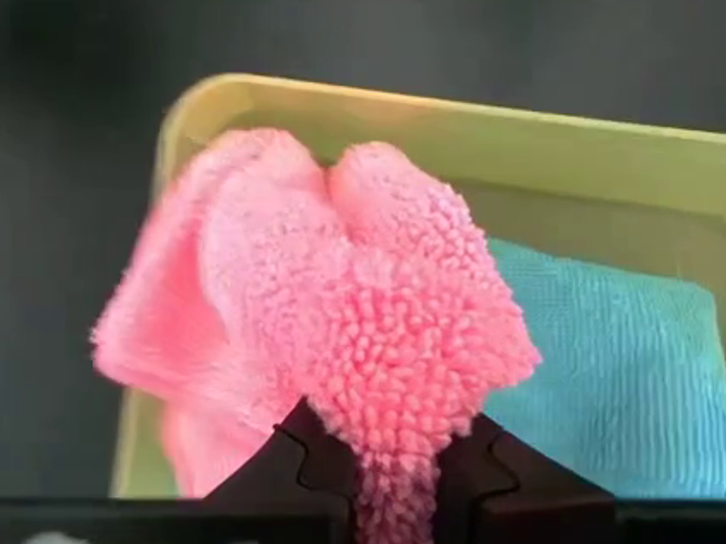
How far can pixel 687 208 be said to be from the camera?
0.195 meters

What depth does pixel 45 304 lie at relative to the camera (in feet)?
0.705

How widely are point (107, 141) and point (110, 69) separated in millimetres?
28

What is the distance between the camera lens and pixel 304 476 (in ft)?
0.198

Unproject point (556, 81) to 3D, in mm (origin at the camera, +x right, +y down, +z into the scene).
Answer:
(67, -67, 203)

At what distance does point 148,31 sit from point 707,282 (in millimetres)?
222

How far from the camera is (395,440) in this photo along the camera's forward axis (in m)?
0.075

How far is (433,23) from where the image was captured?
0.672 feet

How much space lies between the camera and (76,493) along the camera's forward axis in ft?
0.704

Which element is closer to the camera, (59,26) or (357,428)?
(357,428)

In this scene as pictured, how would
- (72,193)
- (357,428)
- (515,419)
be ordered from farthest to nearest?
1. (72,193)
2. (515,419)
3. (357,428)

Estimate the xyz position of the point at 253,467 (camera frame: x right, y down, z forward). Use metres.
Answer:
(-0.013, 0.022, 0.062)

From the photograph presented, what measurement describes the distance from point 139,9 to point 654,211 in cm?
20.4

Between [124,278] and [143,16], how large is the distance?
0.337 ft

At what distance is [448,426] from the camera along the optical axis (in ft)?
0.246

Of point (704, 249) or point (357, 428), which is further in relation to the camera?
point (704, 249)

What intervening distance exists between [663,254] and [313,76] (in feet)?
0.453

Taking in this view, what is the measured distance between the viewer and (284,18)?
0.683 ft

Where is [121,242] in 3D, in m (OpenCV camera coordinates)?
(-0.096, -0.012, 0.213)

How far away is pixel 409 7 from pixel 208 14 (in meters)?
0.076

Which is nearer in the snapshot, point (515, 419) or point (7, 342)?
point (515, 419)

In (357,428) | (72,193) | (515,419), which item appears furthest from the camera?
(72,193)

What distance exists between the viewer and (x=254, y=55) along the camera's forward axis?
0.209 metres
